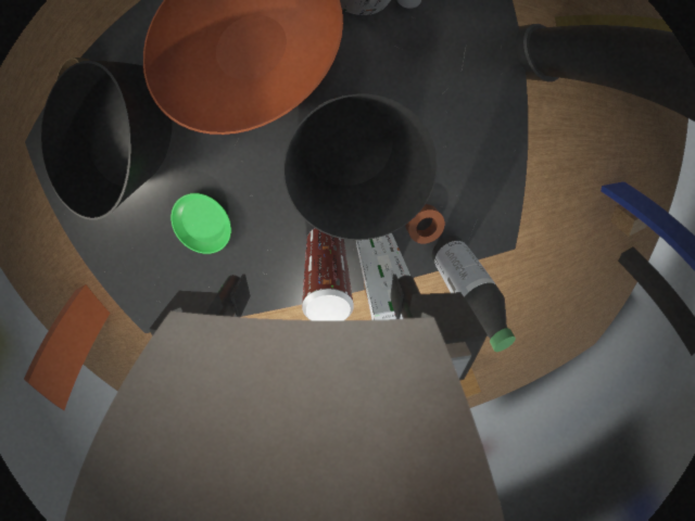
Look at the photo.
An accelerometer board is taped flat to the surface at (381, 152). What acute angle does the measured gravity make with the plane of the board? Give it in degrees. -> 90 deg.
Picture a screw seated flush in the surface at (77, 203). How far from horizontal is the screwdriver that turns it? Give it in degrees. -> 3 deg.
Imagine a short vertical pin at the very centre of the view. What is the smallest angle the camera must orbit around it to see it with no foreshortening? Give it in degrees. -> 53 deg.
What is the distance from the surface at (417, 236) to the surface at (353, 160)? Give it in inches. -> 5.5 in.
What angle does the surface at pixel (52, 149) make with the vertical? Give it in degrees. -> 3 deg.
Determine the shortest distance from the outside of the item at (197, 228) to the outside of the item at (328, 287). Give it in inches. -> 4.2 in.
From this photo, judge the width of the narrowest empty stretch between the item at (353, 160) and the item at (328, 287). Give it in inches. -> 2.3 in.
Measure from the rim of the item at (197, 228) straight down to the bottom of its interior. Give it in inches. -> 0.5 in.
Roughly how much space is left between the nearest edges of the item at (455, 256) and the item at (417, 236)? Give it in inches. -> 0.9 in.
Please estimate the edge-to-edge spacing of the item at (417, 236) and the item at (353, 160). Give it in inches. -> 2.9 in.
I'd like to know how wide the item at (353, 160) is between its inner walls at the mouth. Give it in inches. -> 4.4 in.
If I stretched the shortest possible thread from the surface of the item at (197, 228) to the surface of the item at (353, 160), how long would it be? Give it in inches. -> 4.8 in.
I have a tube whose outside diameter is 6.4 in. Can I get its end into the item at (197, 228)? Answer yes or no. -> No.
